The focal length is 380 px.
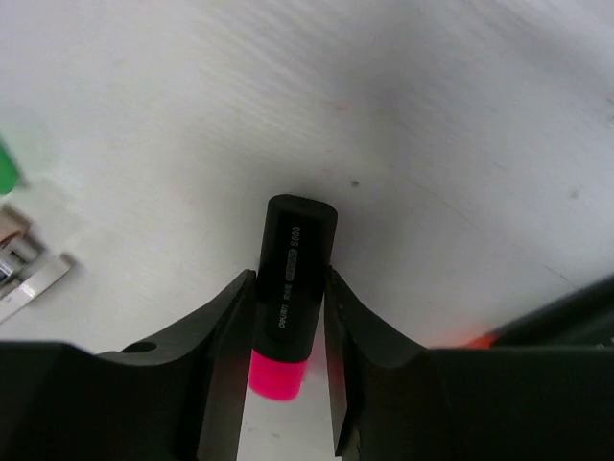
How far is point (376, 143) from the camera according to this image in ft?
0.396

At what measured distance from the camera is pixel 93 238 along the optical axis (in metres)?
0.173

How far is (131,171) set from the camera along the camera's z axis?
0.483 ft

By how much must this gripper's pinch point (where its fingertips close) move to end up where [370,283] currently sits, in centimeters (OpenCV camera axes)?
(3.2, 0.3, 0.3)

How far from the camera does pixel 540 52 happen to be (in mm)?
98

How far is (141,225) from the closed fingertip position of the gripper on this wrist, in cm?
7.0

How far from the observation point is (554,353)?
3.4cm

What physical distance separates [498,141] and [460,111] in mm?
15

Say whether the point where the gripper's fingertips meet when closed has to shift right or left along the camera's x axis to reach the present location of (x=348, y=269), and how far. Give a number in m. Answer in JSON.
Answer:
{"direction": "right", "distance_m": 0.023}

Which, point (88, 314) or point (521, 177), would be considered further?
point (88, 314)

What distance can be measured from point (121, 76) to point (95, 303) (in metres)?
0.127

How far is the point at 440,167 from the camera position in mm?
120

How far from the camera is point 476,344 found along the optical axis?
158 millimetres

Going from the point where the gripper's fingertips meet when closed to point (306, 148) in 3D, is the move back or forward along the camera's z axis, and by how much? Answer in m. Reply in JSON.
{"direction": "back", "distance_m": 0.023}

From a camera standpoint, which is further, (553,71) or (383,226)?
(383,226)

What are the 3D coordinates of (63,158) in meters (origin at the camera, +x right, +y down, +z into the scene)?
(-0.099, -0.031, 0.151)

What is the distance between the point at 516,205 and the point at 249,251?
100 mm

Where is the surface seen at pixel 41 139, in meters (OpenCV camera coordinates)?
(-0.106, -0.039, 0.148)

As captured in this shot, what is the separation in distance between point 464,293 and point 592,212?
5.0 centimetres

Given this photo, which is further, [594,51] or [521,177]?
[521,177]

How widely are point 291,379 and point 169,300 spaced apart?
0.074 m

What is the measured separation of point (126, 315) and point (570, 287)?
204 millimetres

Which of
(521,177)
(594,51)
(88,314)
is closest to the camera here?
(594,51)

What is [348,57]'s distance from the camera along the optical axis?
0.108m

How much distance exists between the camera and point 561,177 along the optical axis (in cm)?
11.4

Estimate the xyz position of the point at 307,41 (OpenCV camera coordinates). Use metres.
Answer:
(0.000, -0.056, 0.108)

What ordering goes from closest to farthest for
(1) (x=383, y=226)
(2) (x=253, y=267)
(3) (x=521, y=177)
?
(3) (x=521, y=177)
(1) (x=383, y=226)
(2) (x=253, y=267)
